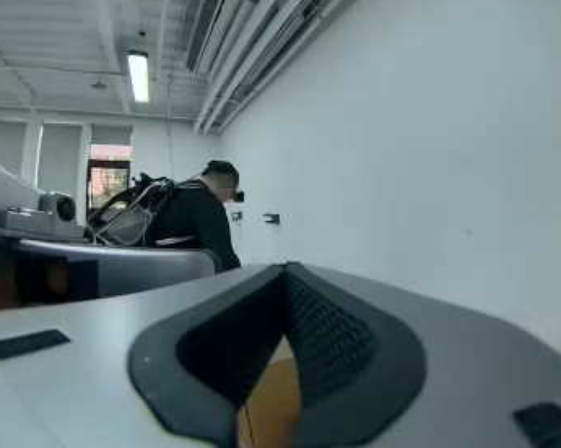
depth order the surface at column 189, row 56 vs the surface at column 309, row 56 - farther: surface at column 189, row 56
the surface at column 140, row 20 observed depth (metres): 1.51
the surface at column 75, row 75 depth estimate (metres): 2.23
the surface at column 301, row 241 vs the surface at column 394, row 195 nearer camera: surface at column 394, row 195
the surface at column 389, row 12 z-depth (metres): 0.90
